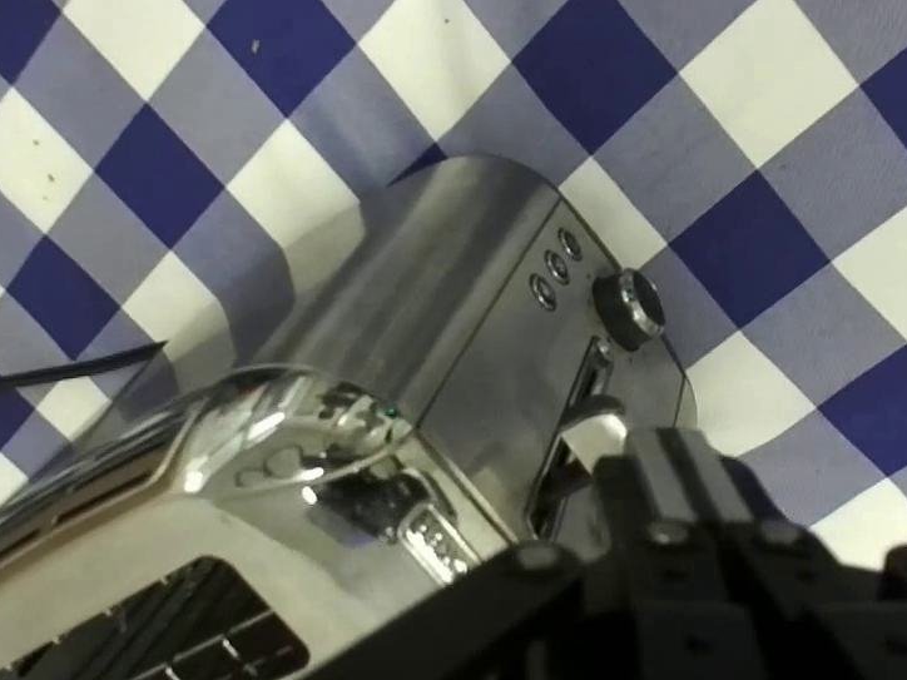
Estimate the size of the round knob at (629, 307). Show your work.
Actual span ≈ 2.5 cm
Endpoints: (613, 274), (647, 341)
Span in the image = sqrt((647 - 613)^2 + (341 - 274)^2) = 75 px
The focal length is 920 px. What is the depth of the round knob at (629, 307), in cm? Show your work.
Distance = focal length * actual span / span in the image = 920 * 2.5 / 75 = 30.7 cm
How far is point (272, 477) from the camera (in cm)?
20.0
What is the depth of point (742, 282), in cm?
34.8
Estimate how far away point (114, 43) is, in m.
0.361
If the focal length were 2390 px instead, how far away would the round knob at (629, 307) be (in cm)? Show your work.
Distance = focal length * actual span / span in the image = 2390 * 2.5 / 75 = 79.7 cm
